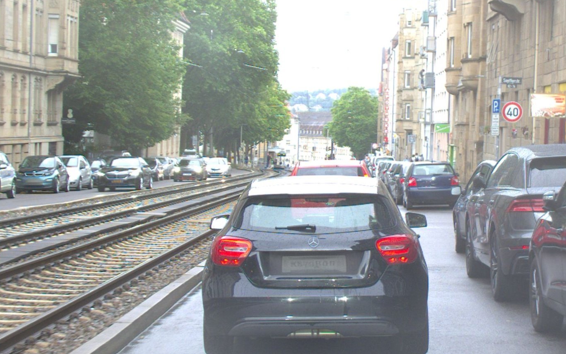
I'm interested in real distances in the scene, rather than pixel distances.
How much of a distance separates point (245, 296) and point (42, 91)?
6457cm

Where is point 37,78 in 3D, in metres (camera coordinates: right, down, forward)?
(-12.62, -5.04, 72.83)

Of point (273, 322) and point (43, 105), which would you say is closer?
point (273, 322)

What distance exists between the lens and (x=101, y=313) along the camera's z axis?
14.5 meters

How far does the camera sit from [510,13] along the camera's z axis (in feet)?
204

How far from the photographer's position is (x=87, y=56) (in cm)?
7979

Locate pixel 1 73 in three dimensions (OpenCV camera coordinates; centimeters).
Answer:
(-1308, -479, 6571)

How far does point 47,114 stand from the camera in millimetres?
75128

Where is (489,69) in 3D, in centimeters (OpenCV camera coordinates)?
(1043, -539, 7120)

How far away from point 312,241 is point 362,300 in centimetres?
58

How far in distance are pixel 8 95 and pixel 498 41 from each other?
2401 centimetres

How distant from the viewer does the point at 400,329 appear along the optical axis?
10.3 m

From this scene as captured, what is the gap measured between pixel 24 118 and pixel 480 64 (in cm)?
2303

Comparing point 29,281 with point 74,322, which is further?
point 29,281

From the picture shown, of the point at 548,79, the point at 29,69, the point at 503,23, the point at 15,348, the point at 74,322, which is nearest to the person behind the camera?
the point at 15,348

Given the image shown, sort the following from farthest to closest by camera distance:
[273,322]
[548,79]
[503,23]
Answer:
[503,23] → [548,79] → [273,322]

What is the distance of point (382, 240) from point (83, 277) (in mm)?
9410

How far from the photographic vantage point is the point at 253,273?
1042cm

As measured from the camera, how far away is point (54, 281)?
18023mm

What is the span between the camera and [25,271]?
17834mm

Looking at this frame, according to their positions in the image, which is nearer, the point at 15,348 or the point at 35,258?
the point at 15,348

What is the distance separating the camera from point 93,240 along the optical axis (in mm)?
25494

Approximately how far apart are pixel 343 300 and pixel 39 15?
64340mm
